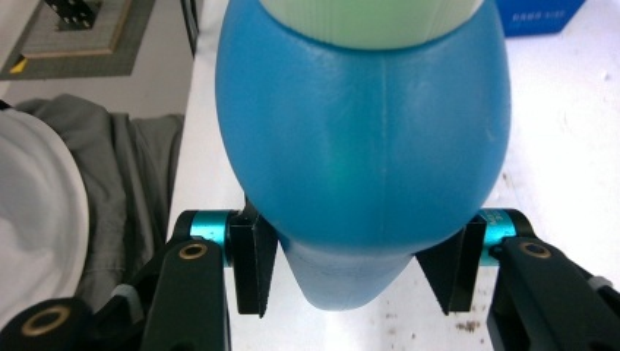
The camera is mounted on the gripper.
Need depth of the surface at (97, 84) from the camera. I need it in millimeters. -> 1197
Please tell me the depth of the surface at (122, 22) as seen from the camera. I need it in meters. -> 1.307
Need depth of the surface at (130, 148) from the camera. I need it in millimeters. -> 343
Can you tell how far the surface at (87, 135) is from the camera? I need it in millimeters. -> 329
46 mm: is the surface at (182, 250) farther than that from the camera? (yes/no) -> yes
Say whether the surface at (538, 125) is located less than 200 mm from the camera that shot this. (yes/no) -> no
